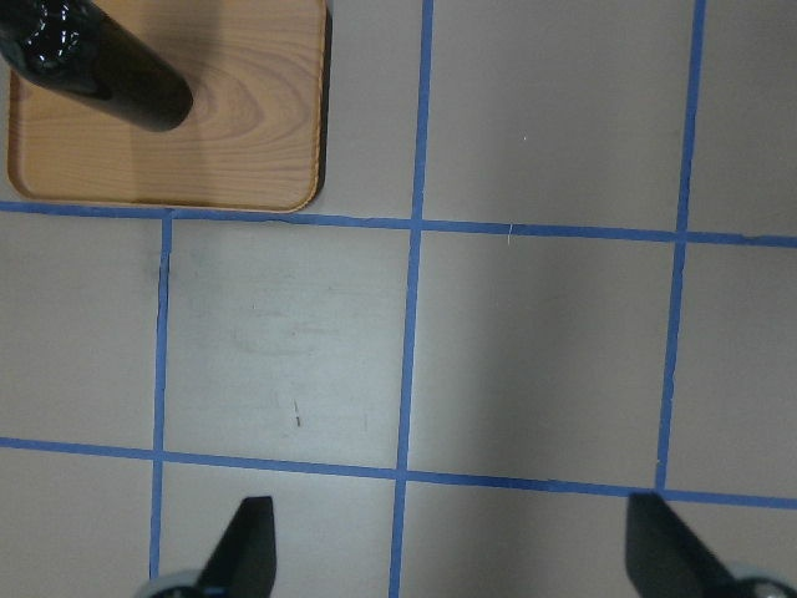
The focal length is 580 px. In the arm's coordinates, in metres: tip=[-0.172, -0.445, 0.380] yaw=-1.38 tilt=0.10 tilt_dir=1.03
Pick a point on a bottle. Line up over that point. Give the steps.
Bottle: pixel (62, 44)
Going straight down, the gripper lands at: (446, 347)
Error right in the picture ≈ -0.257 m
Error up in the picture ≈ 0.224 m
Picture right, in the arm's axes = (cos(yaw), sin(yaw)) = (cos(-1.38), sin(-1.38)) = (0.190, -0.982)
Picture up, in the arm's axes = (-sin(yaw), cos(yaw)) = (0.982, 0.190)
Move = error right · picture right + error up · picture up = -0.257 · (0.190, -0.982) + 0.224 · (0.982, 0.190) = (0.171, 0.295) m
Goal = tip + move = (-0.172, -0.445) + (0.171, 0.295) = (-0.001, -0.150) m
Distance to move = √(0.171² + 0.295²) = 0.341 m
Lined up before moving (within 0.02 m)? 0.341 ≥ 0.02, so no
